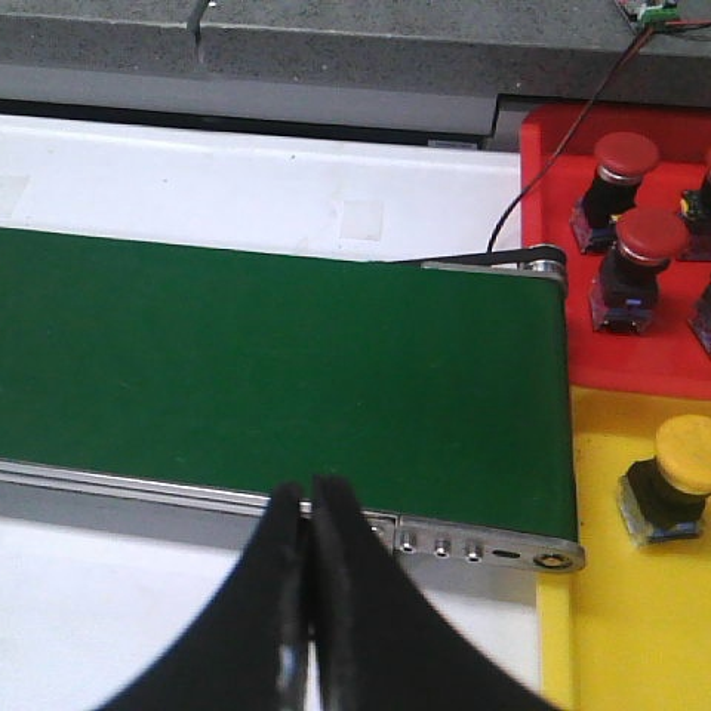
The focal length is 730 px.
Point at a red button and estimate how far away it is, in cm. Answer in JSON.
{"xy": [628, 154], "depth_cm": 44.4}
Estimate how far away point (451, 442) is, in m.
0.341
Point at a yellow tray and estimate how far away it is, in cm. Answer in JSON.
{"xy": [668, 625], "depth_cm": 35.3}
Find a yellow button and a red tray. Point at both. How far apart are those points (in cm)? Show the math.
Yellow button: at (701, 458), depth ≈ 32.2 cm
Red tray: at (665, 362), depth ≈ 44.2 cm
Offset in the image plane ≈ 5.8 cm
Depth offset = 44.2 - 32.2 = 12.0 cm
Total distance = √(offset in the image plane² + depth offset²) = √(5.8² + 12.0²) = 13.3 cm
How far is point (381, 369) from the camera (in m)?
0.367
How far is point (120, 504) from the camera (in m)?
0.357
